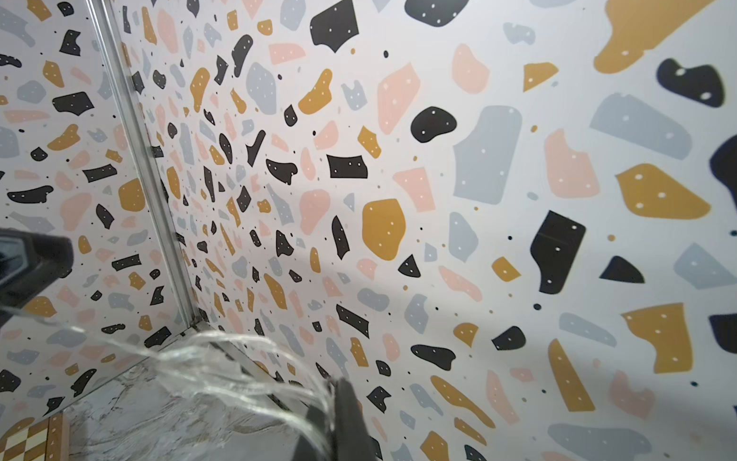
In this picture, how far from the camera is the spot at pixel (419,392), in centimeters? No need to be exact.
38
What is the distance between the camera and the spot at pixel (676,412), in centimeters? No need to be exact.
23
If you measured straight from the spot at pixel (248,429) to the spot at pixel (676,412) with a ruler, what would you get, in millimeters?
500
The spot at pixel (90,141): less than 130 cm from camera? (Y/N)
Y
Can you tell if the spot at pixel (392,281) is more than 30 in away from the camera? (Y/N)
N
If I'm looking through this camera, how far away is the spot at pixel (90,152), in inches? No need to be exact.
22
